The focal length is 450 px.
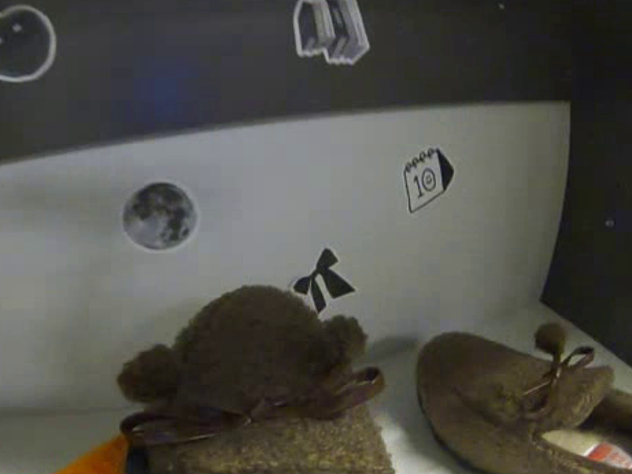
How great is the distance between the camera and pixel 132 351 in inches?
9.61

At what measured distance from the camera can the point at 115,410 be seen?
10.28 inches

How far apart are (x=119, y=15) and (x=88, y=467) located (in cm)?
21.2

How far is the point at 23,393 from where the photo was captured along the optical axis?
23.0 cm

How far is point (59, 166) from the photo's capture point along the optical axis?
18.4 centimetres

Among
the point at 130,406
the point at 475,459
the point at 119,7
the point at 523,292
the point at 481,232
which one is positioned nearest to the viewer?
the point at 119,7

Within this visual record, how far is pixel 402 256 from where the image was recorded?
291 mm

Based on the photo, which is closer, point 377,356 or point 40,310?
point 40,310

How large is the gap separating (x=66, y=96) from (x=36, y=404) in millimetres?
235

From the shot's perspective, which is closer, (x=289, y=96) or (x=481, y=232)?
(x=289, y=96)

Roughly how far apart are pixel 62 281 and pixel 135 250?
0.154ft

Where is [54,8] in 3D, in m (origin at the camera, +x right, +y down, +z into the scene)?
(-0.112, -0.125, 0.152)

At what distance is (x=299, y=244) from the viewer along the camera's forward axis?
10.08 inches

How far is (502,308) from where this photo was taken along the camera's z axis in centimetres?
37.3

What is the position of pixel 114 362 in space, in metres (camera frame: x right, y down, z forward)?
(-0.121, 0.092, 0.243)

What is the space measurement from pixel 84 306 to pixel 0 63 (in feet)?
0.52

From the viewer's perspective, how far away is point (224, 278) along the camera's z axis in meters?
0.25

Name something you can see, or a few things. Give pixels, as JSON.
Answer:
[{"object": "brown fuzzy shoe", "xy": [265, 399]}]
